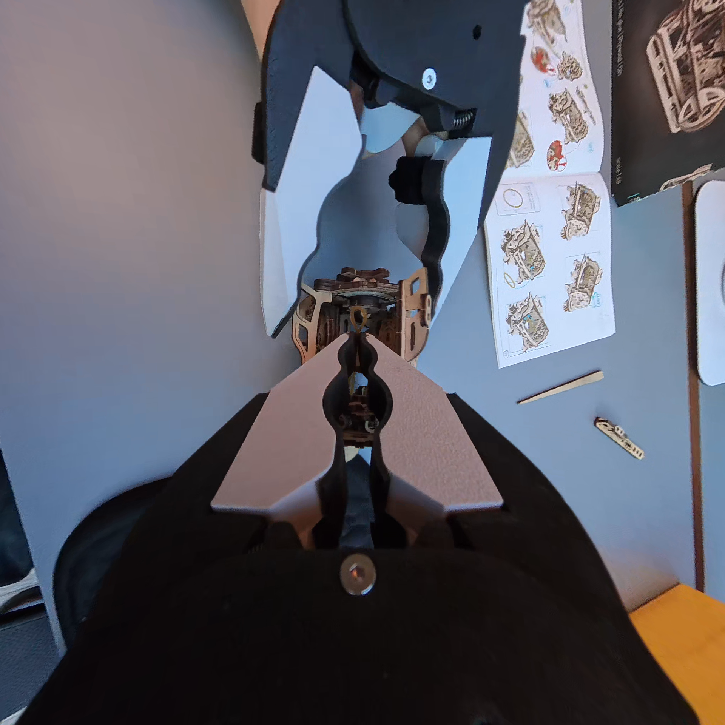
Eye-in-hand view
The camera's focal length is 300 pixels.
Pixel (701, 3) sits 22.1 cm from the camera.
From the viewpoint of this photo, pixel (191, 140) is 17.5 cm away.
The depth of pixel (300, 588) is 4.9 cm.
